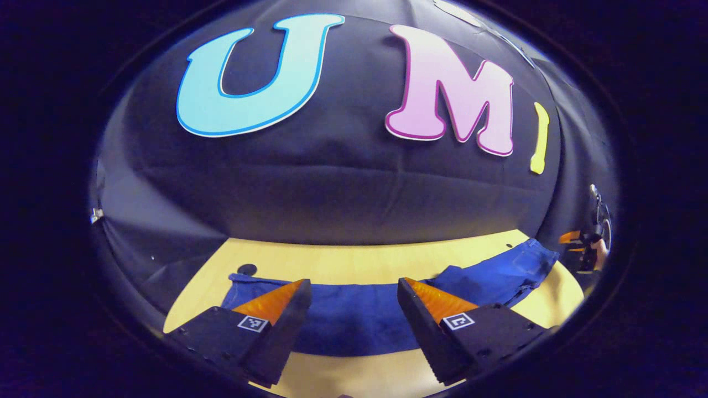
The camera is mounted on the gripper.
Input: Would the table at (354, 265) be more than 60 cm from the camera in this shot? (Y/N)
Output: N
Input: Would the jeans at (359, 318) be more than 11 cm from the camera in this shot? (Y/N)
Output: Y
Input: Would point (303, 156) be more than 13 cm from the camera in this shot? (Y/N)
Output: Y
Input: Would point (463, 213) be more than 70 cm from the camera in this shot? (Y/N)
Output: N
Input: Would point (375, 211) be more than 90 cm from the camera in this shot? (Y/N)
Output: N
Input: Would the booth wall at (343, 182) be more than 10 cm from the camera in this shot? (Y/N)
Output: Y
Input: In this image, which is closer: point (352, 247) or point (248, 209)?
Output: Point (248, 209).
